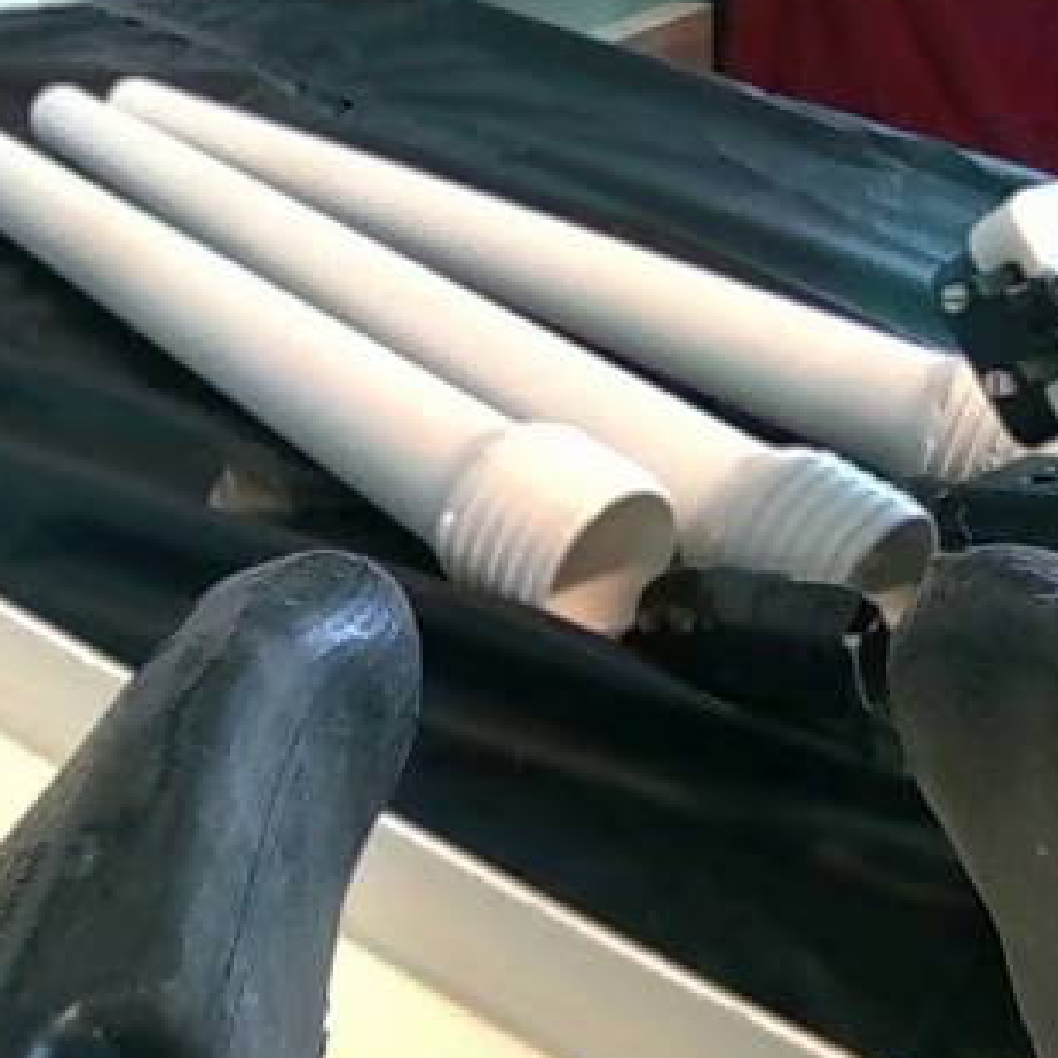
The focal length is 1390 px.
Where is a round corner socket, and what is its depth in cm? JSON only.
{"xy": [558, 523], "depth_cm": 33.3}
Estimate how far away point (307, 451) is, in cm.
40.3
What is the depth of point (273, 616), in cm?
8.5
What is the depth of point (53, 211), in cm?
49.1
